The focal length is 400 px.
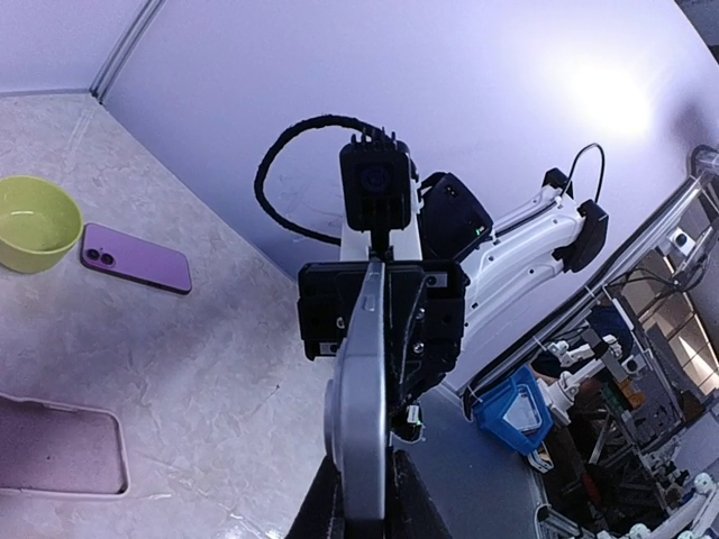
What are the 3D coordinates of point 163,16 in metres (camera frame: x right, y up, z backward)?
(-0.386, 0.497, -0.599)

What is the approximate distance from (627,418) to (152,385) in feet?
13.219

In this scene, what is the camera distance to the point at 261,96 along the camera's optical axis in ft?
2.114

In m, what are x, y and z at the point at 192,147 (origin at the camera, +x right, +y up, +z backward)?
(-0.322, 0.234, -0.689)

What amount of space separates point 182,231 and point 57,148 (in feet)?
0.771

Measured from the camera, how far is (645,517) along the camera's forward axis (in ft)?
6.887

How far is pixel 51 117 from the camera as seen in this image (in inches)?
18.04

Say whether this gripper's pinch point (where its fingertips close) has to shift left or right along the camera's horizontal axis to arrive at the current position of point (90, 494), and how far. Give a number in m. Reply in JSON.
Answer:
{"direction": "left", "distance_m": 0.201}

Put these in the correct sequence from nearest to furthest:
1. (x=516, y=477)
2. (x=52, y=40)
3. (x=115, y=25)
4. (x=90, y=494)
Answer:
(x=90, y=494)
(x=52, y=40)
(x=115, y=25)
(x=516, y=477)

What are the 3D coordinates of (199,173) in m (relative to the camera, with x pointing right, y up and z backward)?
(-0.311, 0.186, -0.706)

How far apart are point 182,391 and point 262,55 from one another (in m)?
0.564

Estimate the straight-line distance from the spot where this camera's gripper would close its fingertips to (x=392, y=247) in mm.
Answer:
157

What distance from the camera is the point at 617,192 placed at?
638 millimetres

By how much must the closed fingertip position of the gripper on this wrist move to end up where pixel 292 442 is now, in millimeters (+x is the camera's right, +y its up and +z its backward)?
(-77, -142, -315)

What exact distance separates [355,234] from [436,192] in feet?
0.307

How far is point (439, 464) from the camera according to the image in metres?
0.570

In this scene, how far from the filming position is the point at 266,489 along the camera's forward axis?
338 mm

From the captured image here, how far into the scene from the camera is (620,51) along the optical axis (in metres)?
0.535

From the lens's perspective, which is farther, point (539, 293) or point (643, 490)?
point (643, 490)

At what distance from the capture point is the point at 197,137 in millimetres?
682

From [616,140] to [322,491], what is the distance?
769 mm

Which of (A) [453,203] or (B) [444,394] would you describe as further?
(B) [444,394]

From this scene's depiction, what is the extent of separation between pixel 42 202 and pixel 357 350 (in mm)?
428

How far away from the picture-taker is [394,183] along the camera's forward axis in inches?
7.89

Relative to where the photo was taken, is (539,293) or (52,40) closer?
(52,40)

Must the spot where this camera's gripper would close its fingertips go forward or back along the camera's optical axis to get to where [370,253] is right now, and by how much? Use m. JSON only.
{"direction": "forward", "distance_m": 0.143}

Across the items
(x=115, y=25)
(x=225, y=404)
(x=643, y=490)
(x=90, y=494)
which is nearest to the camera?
(x=90, y=494)
